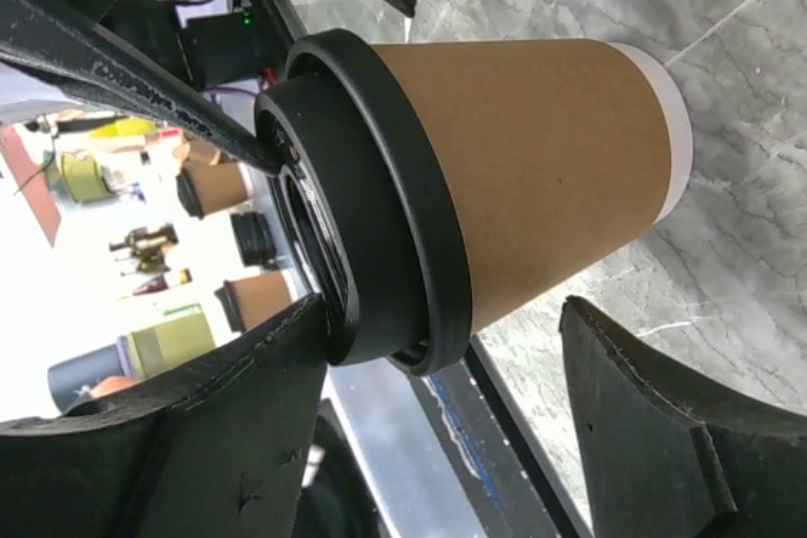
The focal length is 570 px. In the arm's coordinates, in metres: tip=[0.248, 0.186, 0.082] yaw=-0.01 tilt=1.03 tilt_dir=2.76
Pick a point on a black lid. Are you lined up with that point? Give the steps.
Black lid: at (414, 185)
Going straight down, the gripper lands at: (652, 226)
Error right in the image ≈ 0.016 m (measured parallel to the ground, though from here the point appears left of the landing spot)
Error up in the image ≈ 0.046 m
Image right, in the arm's axes = (cos(yaw), sin(yaw)) = (cos(-0.01), sin(-0.01)) = (1.000, -0.010)
Image up, in the arm's axes = (-sin(yaw), cos(yaw)) = (0.010, 1.000)
Move = error right · image right + error up · image up = 0.016 · (1.000, -0.010) + 0.046 · (0.010, 1.000) = (0.016, 0.046) m
Goal = tip + move = (0.248, 0.186) + (0.016, 0.046) = (0.264, 0.232) m
Length of the move = √(0.016² + 0.046²) = 0.049 m
Lined up (within 0.02 m)? 0.049 ≥ 0.02, so no
